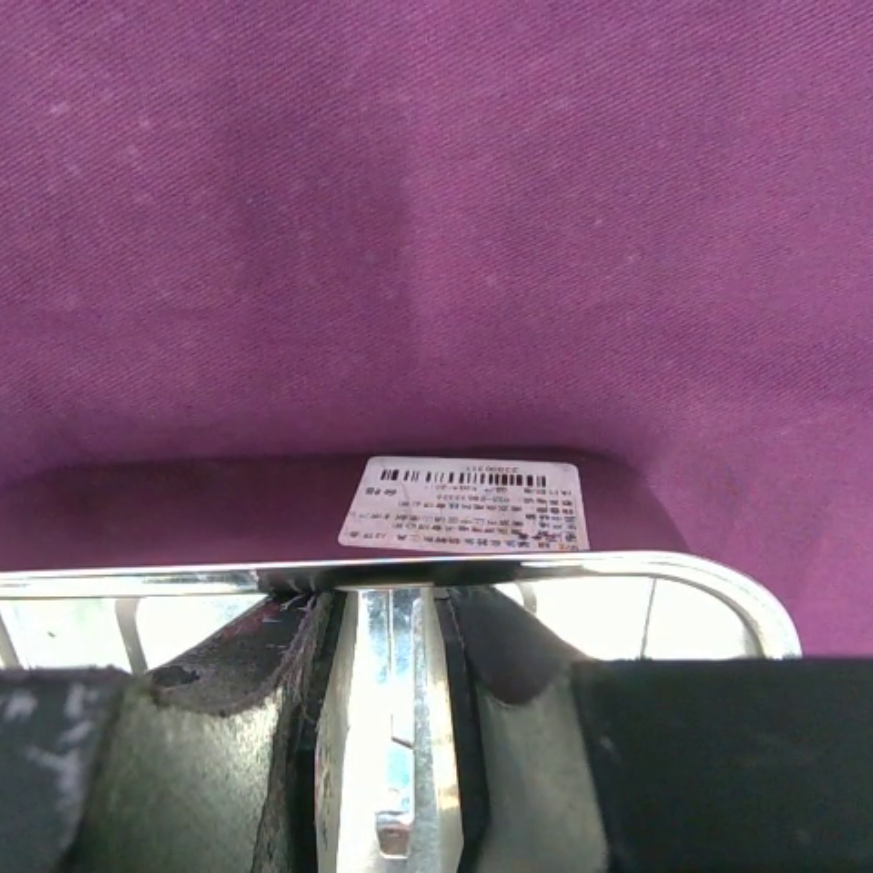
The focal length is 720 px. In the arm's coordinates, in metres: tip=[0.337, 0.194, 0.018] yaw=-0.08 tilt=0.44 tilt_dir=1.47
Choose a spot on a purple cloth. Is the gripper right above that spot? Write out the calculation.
Purple cloth: at (666, 237)
Where the gripper would land: (391, 539)
Gap right in the picture ~ 0.047 m
Gap up in the picture ~ 0.063 m
Picture right, in the arm's axes = (cos(yaw), sin(yaw)) = (cos(-0.08), sin(-0.08)) = (0.997, -0.080)
Picture up, in the arm's axes = (-sin(yaw), cos(yaw)) = (0.080, 0.997)
Move = gap right * picture right + gap up * picture up = 0.047 * (0.997, -0.080) + 0.063 * (0.080, 0.997) = (0.052, 0.059) m
Target = tip + move = (0.337, 0.194) + (0.052, 0.059) = (0.389, 0.253) m
Distance to move = sqrt(0.052**2 + 0.059**2) = 0.079 m
Lined up (within 0.02 m)? 0.079 >= 0.02, so no
